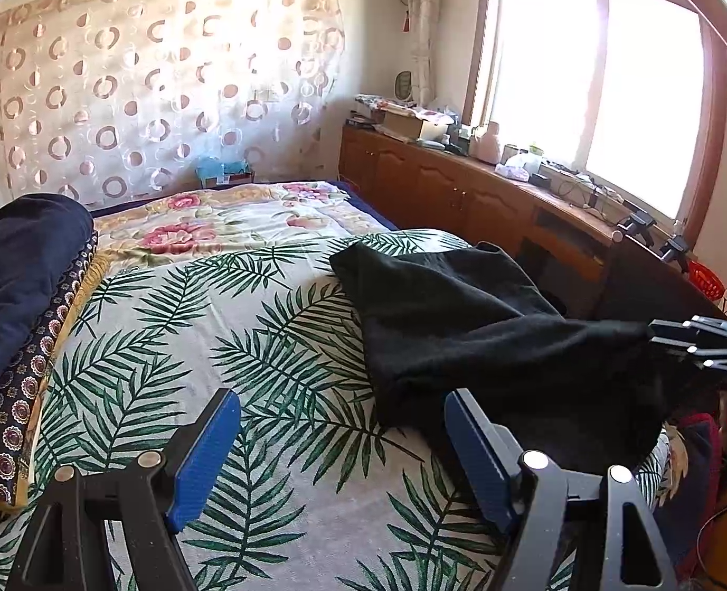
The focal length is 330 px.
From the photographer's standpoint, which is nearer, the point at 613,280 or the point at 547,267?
the point at 613,280

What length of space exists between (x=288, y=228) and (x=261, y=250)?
682 mm

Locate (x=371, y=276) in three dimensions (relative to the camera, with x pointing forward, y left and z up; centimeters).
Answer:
(31.5, -0.8, 1.8)

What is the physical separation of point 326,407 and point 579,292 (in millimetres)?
1451

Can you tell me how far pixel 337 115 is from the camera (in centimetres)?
198.7

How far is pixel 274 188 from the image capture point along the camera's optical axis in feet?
4.383

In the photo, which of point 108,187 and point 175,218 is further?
point 108,187

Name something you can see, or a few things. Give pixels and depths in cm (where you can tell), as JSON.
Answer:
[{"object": "leaf-print bedspread", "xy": [255, 327], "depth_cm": 27.9}, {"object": "black garment", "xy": [456, 316]}, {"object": "floral quilt", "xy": [224, 221], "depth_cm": 102.5}, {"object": "cluttered wooden cabinet", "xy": [456, 195], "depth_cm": 151.2}]

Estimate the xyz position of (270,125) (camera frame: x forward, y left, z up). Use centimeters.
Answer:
(178.1, 56.6, 107.3)

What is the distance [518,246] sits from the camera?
1.306m

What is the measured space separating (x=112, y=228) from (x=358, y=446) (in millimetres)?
1195

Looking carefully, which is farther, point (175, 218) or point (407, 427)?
point (175, 218)

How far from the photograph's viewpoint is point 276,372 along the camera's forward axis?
243 mm

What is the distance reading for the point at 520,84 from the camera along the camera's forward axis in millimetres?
1484

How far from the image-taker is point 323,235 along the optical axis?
1029 millimetres

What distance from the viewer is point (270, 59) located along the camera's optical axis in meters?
1.524

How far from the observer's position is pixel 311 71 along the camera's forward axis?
67.03 inches

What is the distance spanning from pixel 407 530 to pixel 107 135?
2.080m
